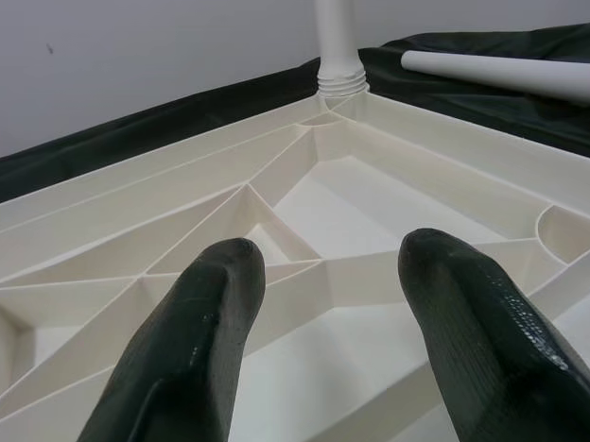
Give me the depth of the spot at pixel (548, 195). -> 0.205 metres, roughly.
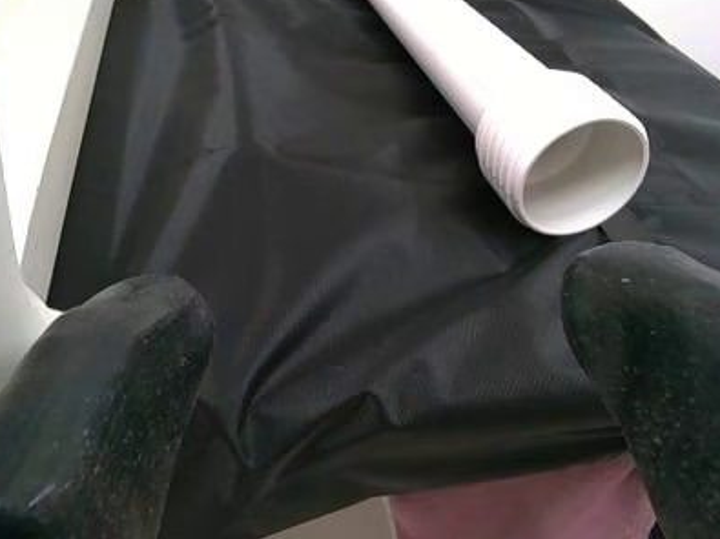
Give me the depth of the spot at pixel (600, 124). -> 0.211 metres, roughly.
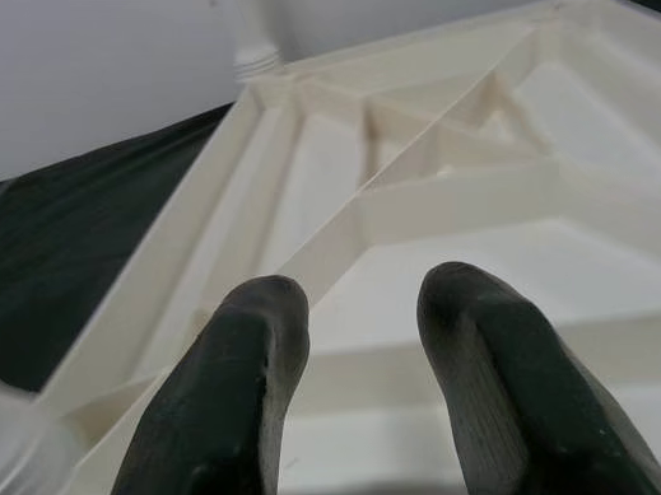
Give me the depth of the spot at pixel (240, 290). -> 0.087 metres, roughly.
